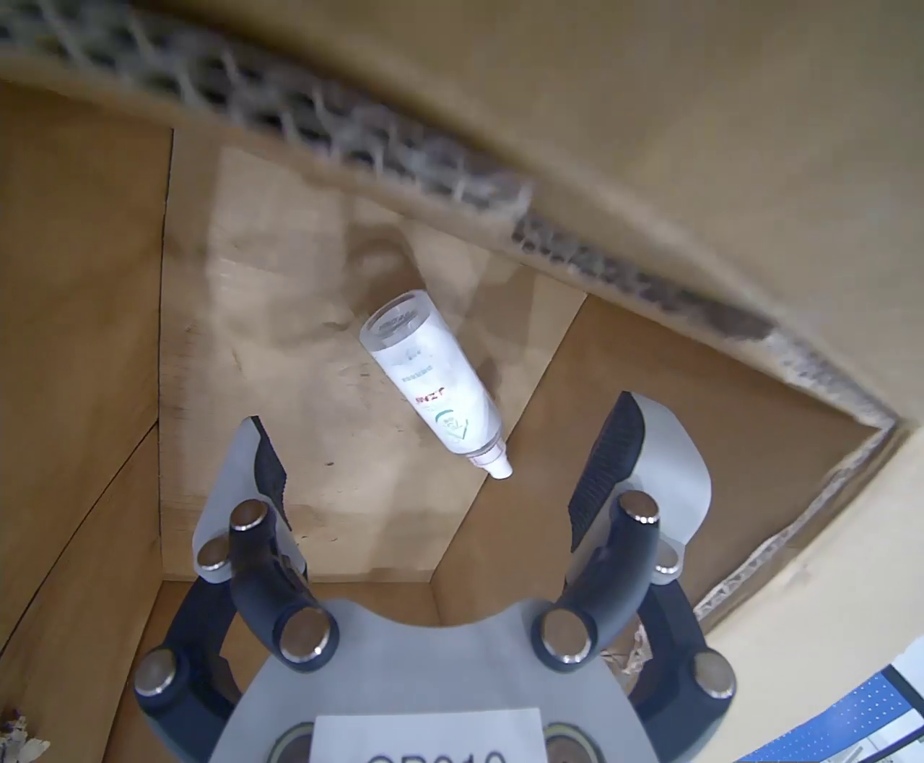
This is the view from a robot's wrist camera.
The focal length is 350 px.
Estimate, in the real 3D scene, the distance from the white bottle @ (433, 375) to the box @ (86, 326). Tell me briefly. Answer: Straight line: 13.1 cm.
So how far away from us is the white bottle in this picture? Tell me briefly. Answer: Looks like 17.4 cm.
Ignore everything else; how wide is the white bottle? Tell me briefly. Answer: 3.8 cm, roughly.
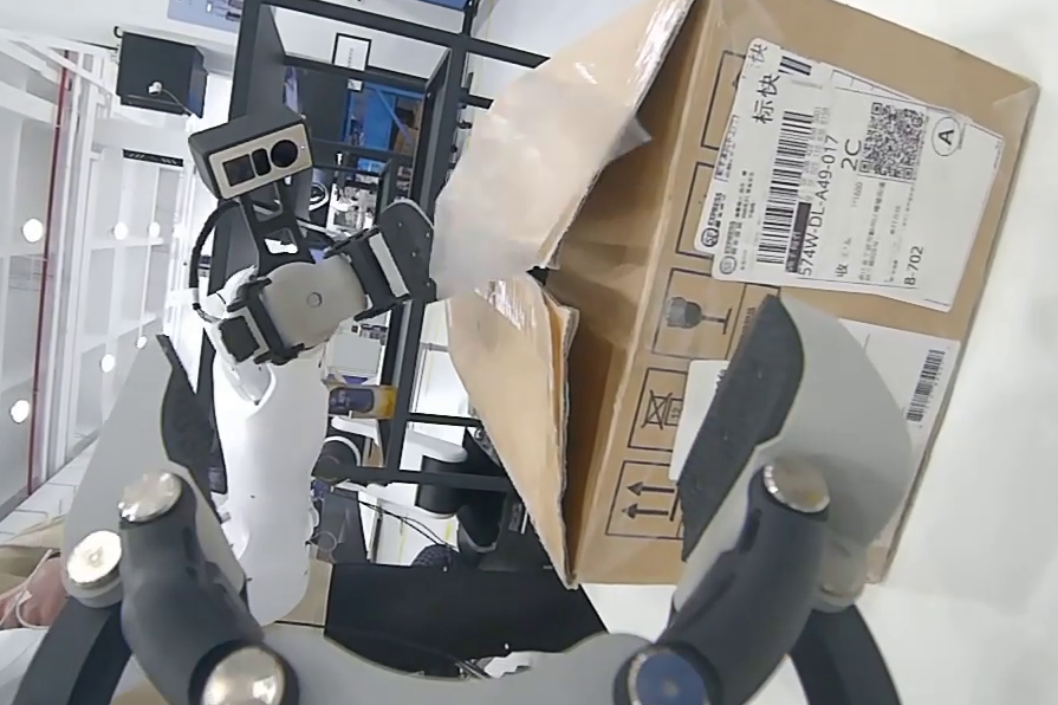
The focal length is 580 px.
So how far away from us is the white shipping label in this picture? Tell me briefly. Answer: Looks like 21.9 cm.
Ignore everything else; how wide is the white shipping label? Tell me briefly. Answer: 8.3 cm, roughly.
